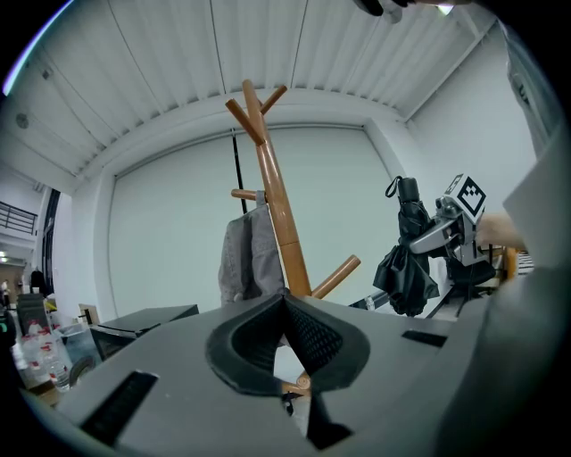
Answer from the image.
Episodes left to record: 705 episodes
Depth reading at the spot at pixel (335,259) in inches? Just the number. 41.3
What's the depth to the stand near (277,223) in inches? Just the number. 7.8
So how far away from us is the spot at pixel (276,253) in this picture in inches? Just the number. 7.5
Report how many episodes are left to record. 705 episodes
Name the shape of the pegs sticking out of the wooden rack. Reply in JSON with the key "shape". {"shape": "cylindrical"}
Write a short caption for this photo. Wooden coat rack seen from a gripper
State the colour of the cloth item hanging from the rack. The hanging cloth item is grey.
